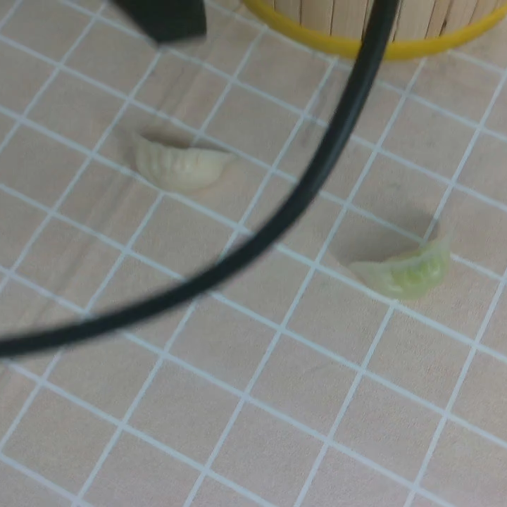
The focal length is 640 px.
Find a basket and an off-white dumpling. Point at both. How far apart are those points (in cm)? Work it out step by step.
Basket: pixel (438, 23), depth ≈ 37.6 cm
Off-white dumpling: pixel (182, 171), depth ≈ 37.6 cm
Gap in the image plane ≈ 17.4 cm
Depth gap = 37.6 − 37.6 = 0.0 cm
Straight-line distance = √(gap in the image plane² + depth gap²) = √(17.4² + 0.0²) = 17.4 cm
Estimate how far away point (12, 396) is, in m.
0.34
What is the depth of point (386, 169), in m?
0.38
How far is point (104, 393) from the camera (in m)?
0.34
